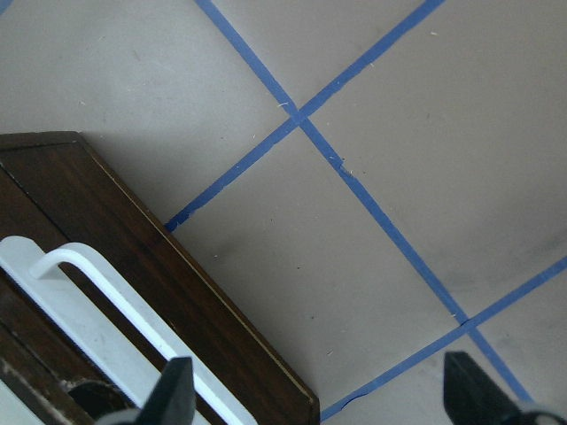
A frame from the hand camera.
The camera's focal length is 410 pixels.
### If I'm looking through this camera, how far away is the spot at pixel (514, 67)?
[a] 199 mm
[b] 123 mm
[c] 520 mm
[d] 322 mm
d

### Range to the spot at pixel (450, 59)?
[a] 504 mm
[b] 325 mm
b

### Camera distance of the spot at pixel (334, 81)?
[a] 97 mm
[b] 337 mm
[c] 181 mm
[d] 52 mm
b

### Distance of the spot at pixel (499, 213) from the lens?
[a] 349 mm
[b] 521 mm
a

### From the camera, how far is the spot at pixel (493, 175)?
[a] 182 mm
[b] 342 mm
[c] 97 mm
b

